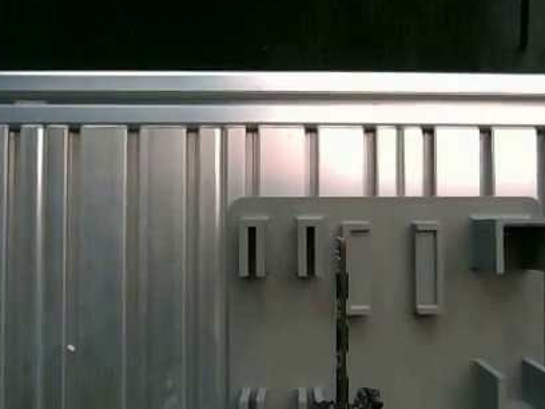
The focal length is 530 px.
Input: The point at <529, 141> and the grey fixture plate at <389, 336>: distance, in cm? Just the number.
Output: 16.3
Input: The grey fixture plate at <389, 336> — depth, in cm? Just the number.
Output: 34.2
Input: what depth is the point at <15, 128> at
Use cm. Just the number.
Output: 36.4
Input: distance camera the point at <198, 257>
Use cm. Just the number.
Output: 35.4
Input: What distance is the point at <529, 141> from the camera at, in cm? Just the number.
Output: 34.9
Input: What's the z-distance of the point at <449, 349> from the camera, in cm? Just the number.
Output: 34.0
